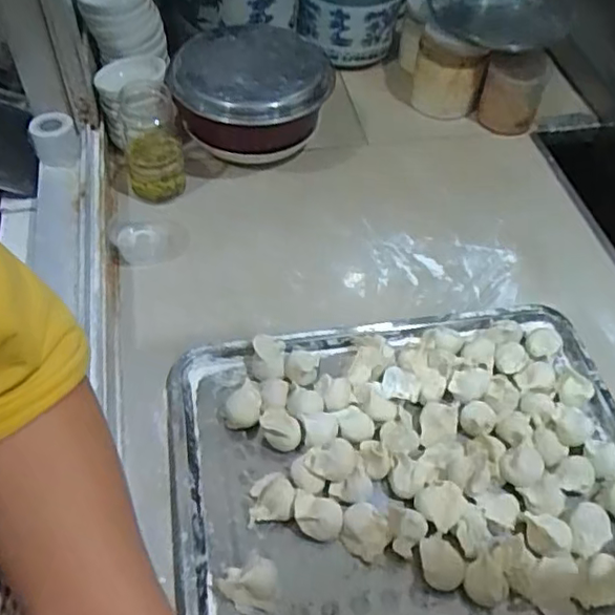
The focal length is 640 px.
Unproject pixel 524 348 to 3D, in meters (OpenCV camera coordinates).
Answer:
(0.221, 0.042, 0.650)

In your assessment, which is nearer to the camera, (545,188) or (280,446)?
(280,446)

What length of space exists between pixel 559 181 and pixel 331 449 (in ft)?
1.785

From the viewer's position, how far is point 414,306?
0.712 m

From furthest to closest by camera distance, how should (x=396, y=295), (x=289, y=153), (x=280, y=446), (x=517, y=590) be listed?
(x=289, y=153) → (x=396, y=295) → (x=280, y=446) → (x=517, y=590)

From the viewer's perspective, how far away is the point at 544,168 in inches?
35.17

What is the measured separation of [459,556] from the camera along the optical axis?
0.534 m

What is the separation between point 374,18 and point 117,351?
58.3cm

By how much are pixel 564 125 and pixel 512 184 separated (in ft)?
0.499

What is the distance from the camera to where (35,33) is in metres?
0.681

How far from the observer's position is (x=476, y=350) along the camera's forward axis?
0.654m

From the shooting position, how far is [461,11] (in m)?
0.921

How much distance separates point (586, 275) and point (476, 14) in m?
0.444

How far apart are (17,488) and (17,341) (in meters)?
0.075

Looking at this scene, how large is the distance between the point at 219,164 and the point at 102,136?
149 millimetres

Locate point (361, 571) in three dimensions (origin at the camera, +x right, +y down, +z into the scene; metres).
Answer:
(0.045, 0.222, 0.536)

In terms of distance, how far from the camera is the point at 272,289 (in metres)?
0.725

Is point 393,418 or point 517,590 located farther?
point 393,418

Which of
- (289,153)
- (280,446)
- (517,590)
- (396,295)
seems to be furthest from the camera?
(289,153)

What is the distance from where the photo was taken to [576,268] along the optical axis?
759 mm

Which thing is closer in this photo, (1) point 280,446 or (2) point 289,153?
(1) point 280,446

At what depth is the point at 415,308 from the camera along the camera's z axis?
2.327ft

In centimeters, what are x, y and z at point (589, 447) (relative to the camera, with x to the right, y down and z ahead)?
(26.3, 13.1, 59.5)
